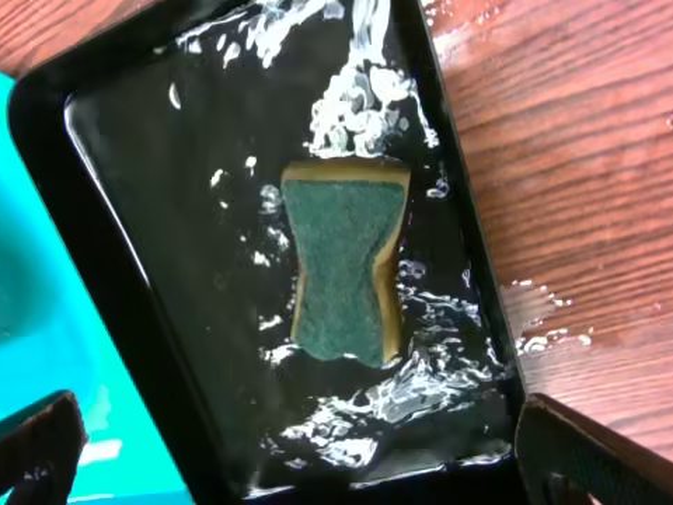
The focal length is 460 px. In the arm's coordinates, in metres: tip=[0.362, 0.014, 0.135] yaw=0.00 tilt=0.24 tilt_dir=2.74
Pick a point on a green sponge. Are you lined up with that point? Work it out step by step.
Green sponge: at (344, 194)
Spot straight below the gripper: (355, 248)
Error right in the image ≈ -0.006 m
Error up in the image ≈ 0.023 m
Image right, in the arm's axes = (cos(yaw), sin(yaw)) = (cos(0.00), sin(0.00)) = (1.000, 0.000)
Image up, in the arm's axes = (-sin(yaw), cos(yaw)) = (0.000, 1.000)
Move = error right × image right + error up × image up = -0.006 × (1.000, 0.000) + 0.023 × (0.000, 1.000) = (-0.006, 0.023) m
Goal = tip + move = (0.362, 0.014) + (-0.006, 0.023) = (0.356, 0.037) m
Length of the move = √((-0.006)² + 0.023²) = 0.024 m
Lined up (within 0.02 m)? 0.024 ≥ 0.02, so no
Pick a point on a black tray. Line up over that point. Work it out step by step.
Black tray: at (107, 124)
Spot straight below the gripper: (355, 248)
Error right in the image ≈ -0.133 m
Error up in the image ≈ 0.048 m
Image right, in the arm's axes = (cos(yaw), sin(yaw)) = (cos(0.00), sin(0.00)) = (1.000, 0.000)
Image up, in the arm's axes = (-sin(yaw), cos(yaw)) = (0.000, 1.000)
Move = error right × image right + error up × image up = -0.133 × (1.000, 0.000) + 0.048 × (0.000, 1.000) = (-0.133, 0.048) m
Goal = tip + move = (0.362, 0.014) + (-0.133, 0.048) = (0.229, 0.062) m
Length of the move = √((-0.133)² + 0.048²) = 0.141 m
Lined up to begin with (within 0.02 m)? 0.141 ≥ 0.02, so no
